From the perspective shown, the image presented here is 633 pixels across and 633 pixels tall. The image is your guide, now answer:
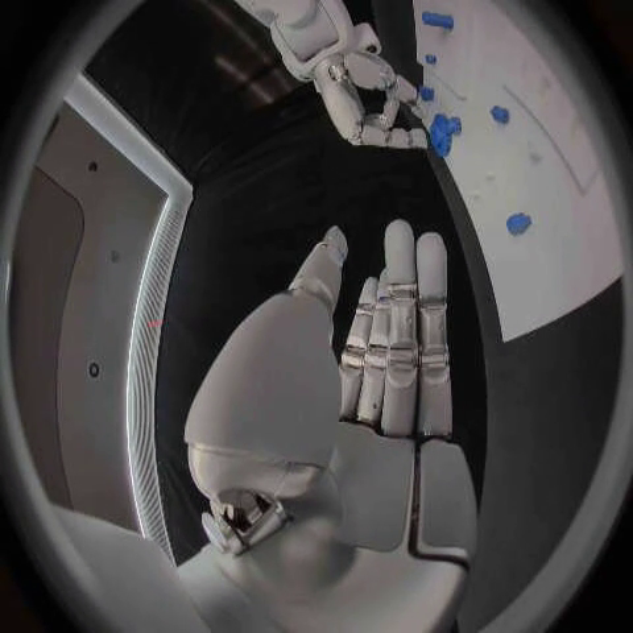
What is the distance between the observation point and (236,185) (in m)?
1.163

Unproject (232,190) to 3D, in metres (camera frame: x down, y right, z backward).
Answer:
(-0.762, -0.664, -1.156)

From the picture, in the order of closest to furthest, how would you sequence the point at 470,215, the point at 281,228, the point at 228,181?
the point at 470,215
the point at 281,228
the point at 228,181

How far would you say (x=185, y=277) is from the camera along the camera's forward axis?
39.58 inches

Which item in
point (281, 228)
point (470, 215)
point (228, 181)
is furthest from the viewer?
point (228, 181)

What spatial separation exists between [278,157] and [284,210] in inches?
20.12

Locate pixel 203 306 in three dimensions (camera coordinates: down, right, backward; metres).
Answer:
(-0.042, -0.636, -0.868)

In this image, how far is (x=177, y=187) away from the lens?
121.5 cm

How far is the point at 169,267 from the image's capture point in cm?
108.5

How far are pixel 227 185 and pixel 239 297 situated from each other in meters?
0.948

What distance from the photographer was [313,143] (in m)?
1.037

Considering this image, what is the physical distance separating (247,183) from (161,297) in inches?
35.30

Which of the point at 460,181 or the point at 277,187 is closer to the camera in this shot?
the point at 460,181

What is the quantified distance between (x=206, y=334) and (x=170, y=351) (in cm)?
32.5

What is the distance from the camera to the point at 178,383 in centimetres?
76.1

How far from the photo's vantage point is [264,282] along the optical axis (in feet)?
2.631

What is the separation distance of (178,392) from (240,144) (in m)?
1.641

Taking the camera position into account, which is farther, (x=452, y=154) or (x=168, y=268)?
(x=168, y=268)

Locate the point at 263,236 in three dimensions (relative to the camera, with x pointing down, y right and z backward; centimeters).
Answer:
(-33.7, -30.3, -89.9)

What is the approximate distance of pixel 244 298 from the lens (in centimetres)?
80.6

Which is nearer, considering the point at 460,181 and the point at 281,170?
the point at 460,181

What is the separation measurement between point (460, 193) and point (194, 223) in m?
1.660

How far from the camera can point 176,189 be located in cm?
119.9
